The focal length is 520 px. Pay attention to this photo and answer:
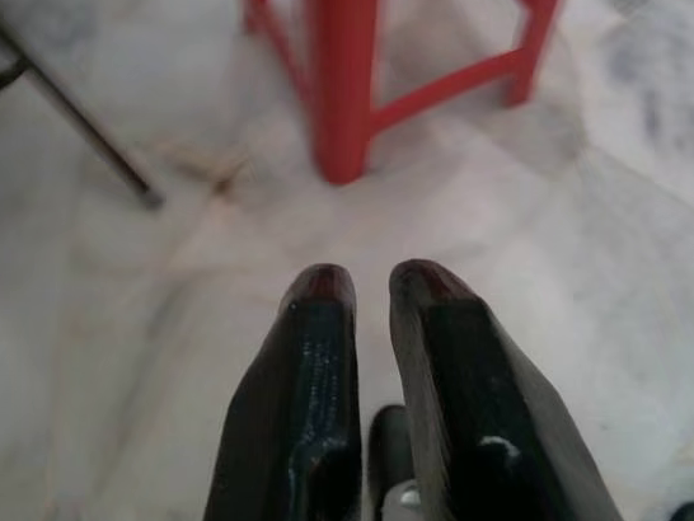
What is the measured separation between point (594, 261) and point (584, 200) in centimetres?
8.9

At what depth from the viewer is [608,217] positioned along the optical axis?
0.713 meters

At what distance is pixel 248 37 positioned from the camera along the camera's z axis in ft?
2.734

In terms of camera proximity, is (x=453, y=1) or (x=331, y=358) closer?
(x=331, y=358)

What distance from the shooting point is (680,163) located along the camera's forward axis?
72.9 cm

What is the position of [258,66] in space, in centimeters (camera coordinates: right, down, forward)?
(-14.5, -31.6, 82.4)

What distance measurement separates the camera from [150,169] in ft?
2.641

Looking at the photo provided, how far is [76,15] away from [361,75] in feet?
2.018

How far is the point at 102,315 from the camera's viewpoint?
781mm

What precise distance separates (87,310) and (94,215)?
0.497 ft

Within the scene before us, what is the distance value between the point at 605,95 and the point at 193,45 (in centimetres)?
65.5

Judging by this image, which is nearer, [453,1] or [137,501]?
[137,501]

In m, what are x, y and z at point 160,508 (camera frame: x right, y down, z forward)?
(-0.241, 0.321, 0.665)

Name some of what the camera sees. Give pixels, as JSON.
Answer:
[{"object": "red plastic stool", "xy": [341, 52]}]

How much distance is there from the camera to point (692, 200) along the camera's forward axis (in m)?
0.713

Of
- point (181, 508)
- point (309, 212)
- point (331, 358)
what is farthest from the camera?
point (309, 212)

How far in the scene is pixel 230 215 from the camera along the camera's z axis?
78.2cm

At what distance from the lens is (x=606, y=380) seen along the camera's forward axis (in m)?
0.658
